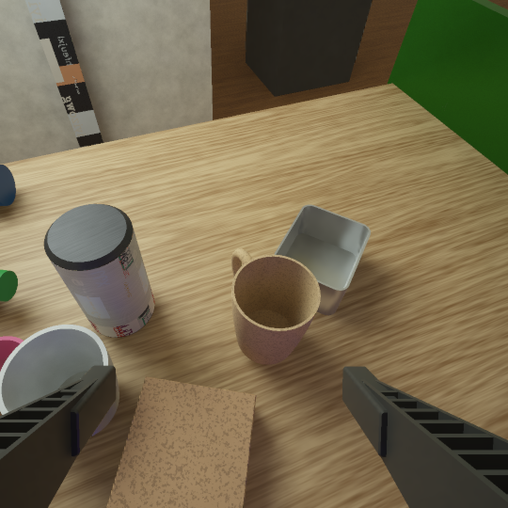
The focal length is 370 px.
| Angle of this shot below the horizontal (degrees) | 53 |
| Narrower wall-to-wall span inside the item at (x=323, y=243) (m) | 0.072 |
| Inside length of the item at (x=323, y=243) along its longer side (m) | 0.089 |
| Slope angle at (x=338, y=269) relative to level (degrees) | 0 |
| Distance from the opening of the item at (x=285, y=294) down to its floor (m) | 0.082 |
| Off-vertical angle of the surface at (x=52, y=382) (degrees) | 10 |
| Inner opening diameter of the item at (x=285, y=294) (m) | 0.066 |
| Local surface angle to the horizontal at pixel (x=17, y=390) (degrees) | 86 |
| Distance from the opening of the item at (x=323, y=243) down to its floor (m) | 0.046 |
